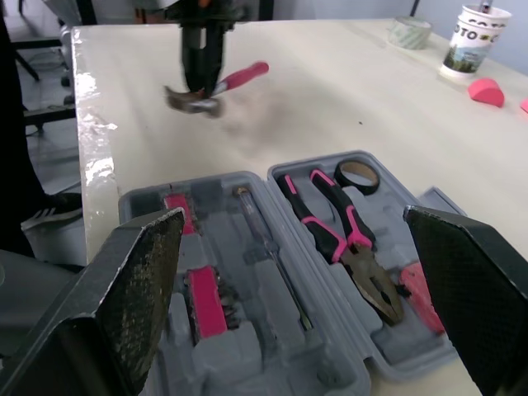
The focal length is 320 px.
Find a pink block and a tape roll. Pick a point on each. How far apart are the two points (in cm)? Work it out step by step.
Pink block: at (484, 91), depth ≈ 50.3 cm
Tape roll: at (409, 33), depth ≈ 65.6 cm
Difference in the image plane ≈ 17.5 cm
Depth difference = 65.6 − 50.3 = 15.3 cm
Total distance = √(difference in the image plane² + depth difference²) = √(17.5² + 15.3²) = 23.2 cm
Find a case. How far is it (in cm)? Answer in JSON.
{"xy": [268, 356], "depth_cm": 19.4}
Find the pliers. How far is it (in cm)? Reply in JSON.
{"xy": [352, 252], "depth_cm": 24.8}
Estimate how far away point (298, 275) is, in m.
0.228
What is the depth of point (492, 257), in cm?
6.5
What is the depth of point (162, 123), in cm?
39.1
